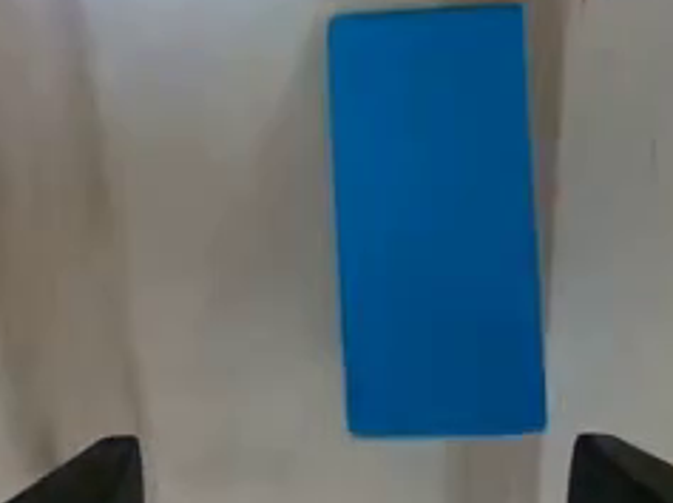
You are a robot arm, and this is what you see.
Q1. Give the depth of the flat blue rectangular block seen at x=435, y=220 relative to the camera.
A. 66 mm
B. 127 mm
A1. B

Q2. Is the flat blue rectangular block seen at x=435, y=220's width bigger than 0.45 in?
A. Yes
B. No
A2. A

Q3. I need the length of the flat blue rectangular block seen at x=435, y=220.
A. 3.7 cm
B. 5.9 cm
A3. B

